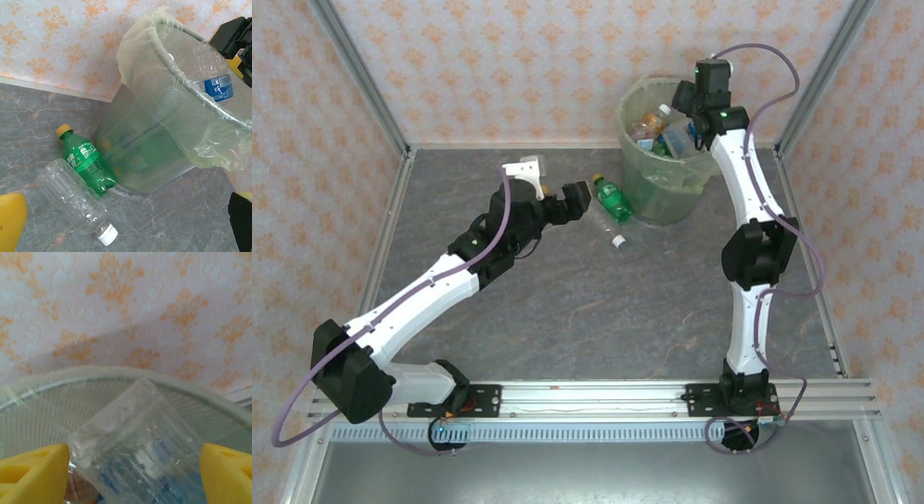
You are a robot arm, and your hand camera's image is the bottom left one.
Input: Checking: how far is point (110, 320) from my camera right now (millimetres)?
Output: 237 millimetres
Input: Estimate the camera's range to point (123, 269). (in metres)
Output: 0.195 metres
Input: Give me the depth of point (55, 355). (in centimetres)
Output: 26.2 centimetres
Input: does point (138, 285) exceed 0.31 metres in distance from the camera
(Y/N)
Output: N
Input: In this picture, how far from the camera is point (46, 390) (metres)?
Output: 0.147 metres
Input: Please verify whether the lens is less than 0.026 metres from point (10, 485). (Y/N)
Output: N
